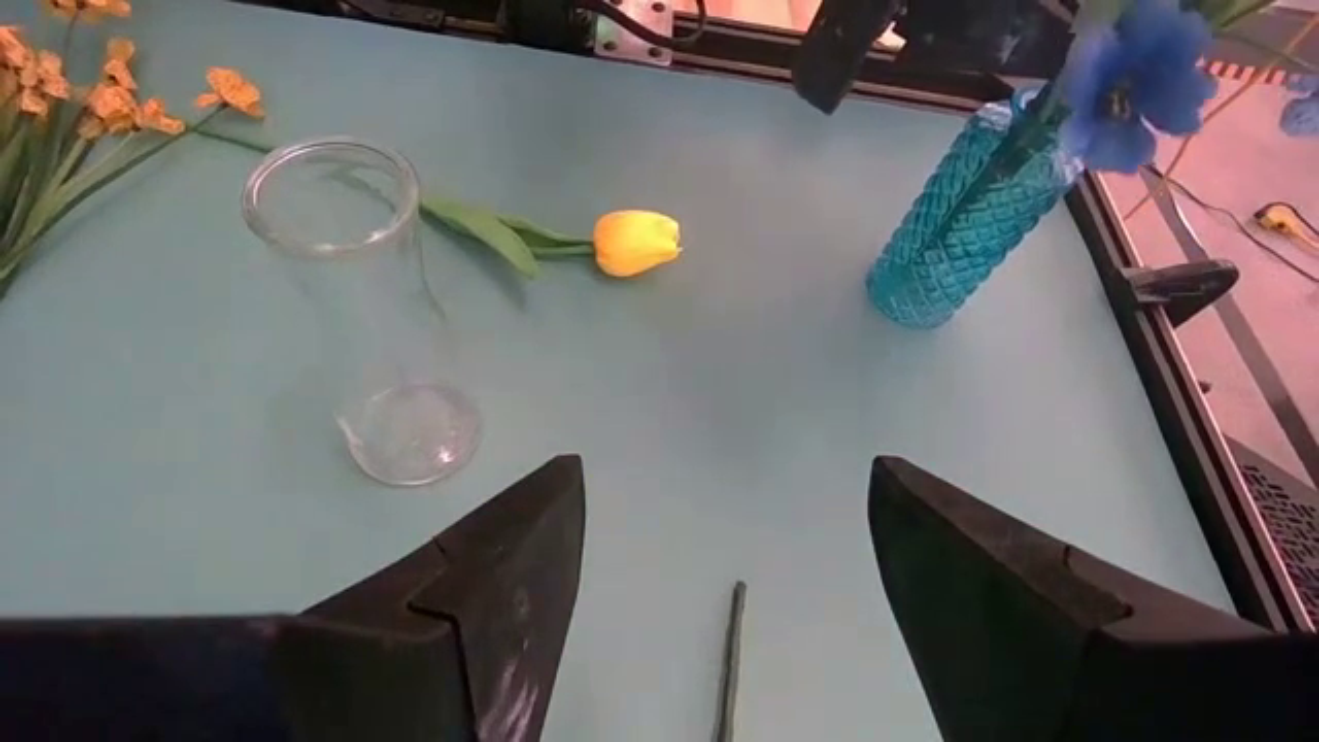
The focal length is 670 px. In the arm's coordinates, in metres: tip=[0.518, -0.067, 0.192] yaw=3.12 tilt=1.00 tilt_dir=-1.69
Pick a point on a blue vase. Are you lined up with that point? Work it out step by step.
Blue vase: at (965, 215)
Spot straight below the gripper: (623, 702)
Error right in the image ≈ 0.144 m
Error up in the image ≈ 0.198 m
Image right, in the arm's axes = (cos(yaw), sin(yaw)) = (cos(3.12), sin(3.12)) = (-1.000, 0.022)
Image up, in the arm's axes = (-sin(yaw), cos(yaw)) = (-0.022, -1.000)
Move = error right × image right + error up × image up = 0.144 × (-1.000, 0.022) + 0.198 × (-0.022, -1.000) = (-0.148, -0.195) m
Goal = tip + move = (0.518, -0.067) + (-0.148, -0.195) = (0.370, -0.262) m
Distance to move = √((-0.148)² + (-0.195)²) = 0.245 m
Lined up (within 0.02 m)? 0.245 ≥ 0.02, so no
